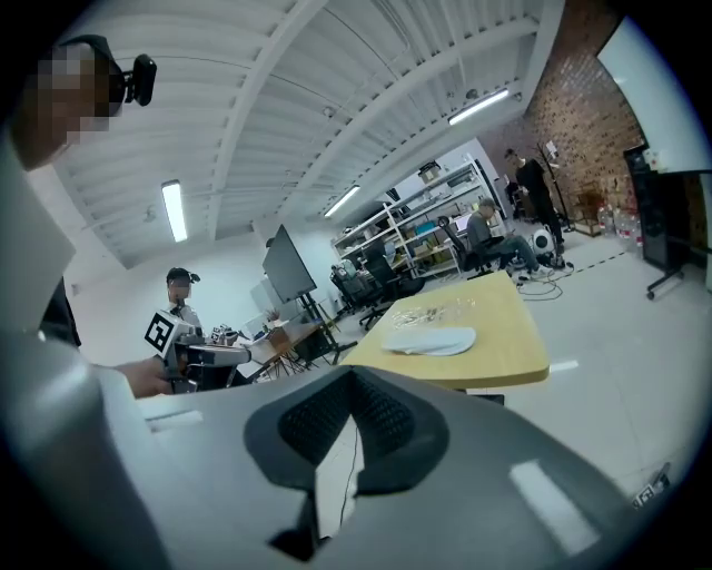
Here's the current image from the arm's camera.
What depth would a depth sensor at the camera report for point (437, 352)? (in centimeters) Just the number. 40
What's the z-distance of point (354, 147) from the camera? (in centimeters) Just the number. 253
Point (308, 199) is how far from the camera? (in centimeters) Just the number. 361
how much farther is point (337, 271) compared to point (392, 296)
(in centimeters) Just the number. 52
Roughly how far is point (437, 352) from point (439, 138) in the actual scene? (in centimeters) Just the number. 419
